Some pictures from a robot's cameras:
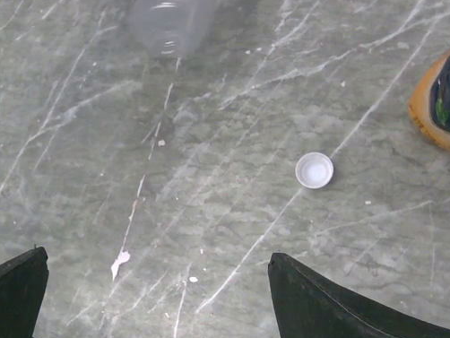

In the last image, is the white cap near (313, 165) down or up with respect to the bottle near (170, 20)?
down

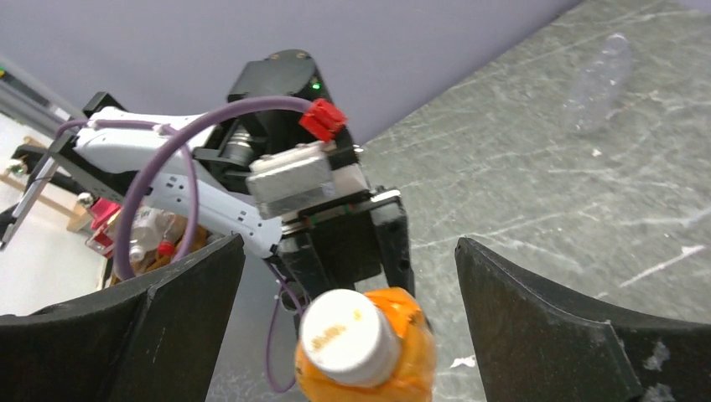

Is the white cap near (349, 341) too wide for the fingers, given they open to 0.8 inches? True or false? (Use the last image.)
true

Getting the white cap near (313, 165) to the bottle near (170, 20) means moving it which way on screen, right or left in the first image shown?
left

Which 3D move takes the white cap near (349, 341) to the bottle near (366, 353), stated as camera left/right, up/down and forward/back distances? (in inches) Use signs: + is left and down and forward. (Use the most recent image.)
(-0.2, +0.1, -0.1)

